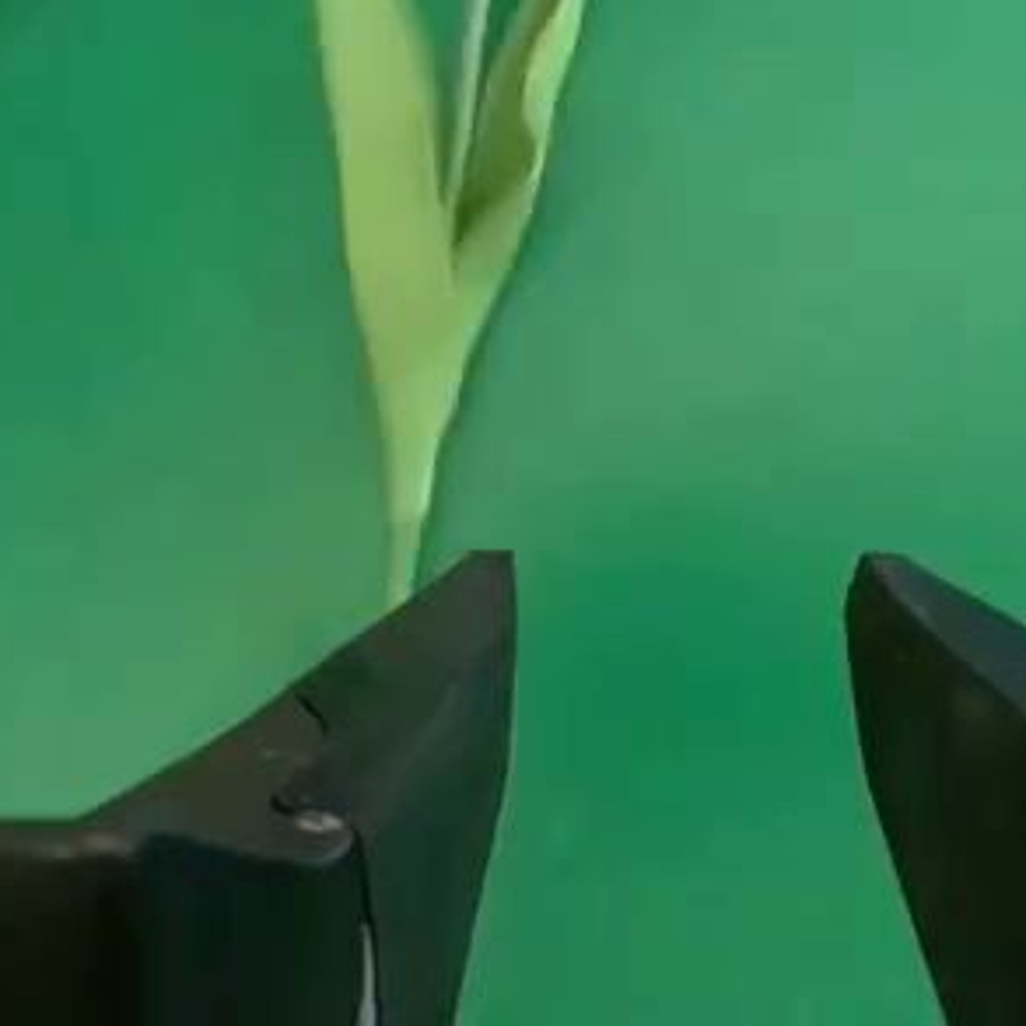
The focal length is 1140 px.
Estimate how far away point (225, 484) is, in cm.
21.8
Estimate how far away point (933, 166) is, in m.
0.215
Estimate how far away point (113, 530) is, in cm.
21.8
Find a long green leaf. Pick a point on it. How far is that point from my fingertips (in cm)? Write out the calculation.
Where the fingertips would meet: pixel (690, 605), depth ≈ 11.0 cm
Long green leaf: pixel (369, 22), depth ≈ 22.0 cm
Ahead = object depth − fingertip depth = 22.0 − 11.0 = 11.0 cm
Right of the fingertips ≈ -5.2 cm
Down from the fingertips ≈ -9.4 cm
Total distance = √(ahead² + right² + down²) = √(11.0² + (-5.2)² + (-9.4)²) = 15.4 cm
